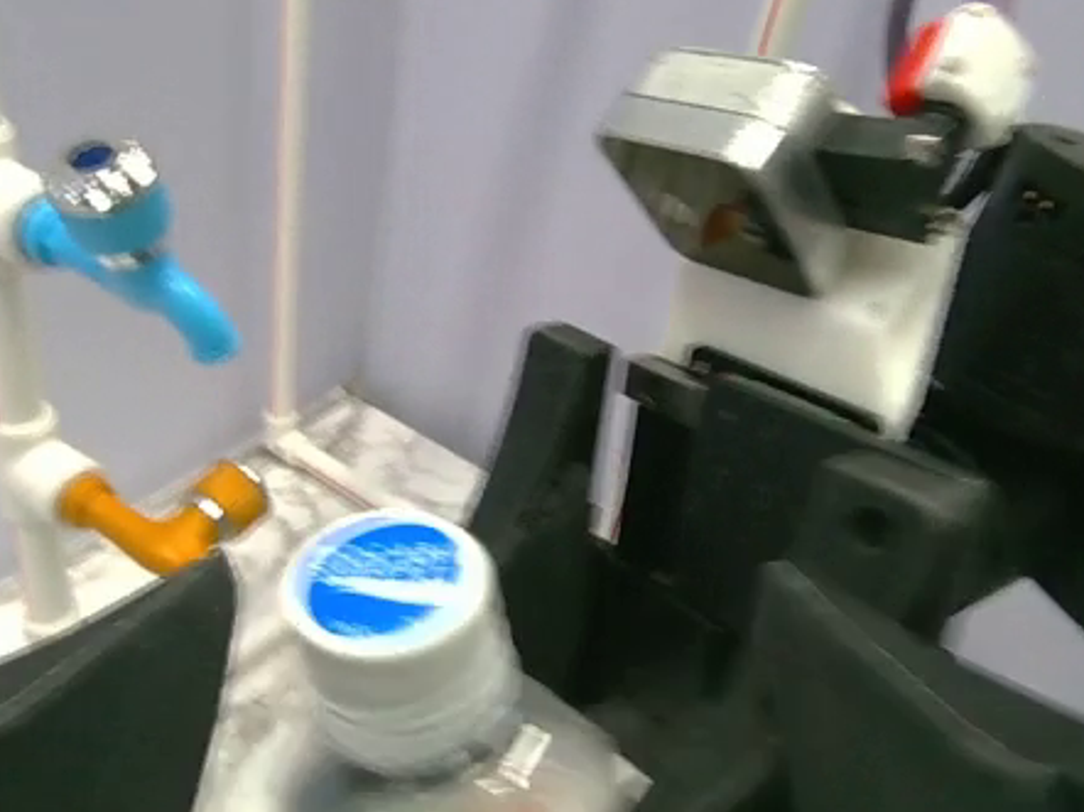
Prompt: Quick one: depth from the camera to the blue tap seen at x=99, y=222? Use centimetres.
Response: Roughly 33.4cm from the viewpoint.

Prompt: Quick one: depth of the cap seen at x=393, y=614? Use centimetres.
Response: Roughly 13.7cm from the viewpoint.

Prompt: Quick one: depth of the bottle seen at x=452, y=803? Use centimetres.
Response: Roughly 15.6cm from the viewpoint.

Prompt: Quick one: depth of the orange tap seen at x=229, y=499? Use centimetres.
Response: Roughly 48.8cm from the viewpoint.

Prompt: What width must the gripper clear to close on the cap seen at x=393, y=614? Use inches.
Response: The cap seen at x=393, y=614: about 1.2in.

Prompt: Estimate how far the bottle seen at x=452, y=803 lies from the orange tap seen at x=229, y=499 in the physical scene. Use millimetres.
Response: Straight line: 364mm.

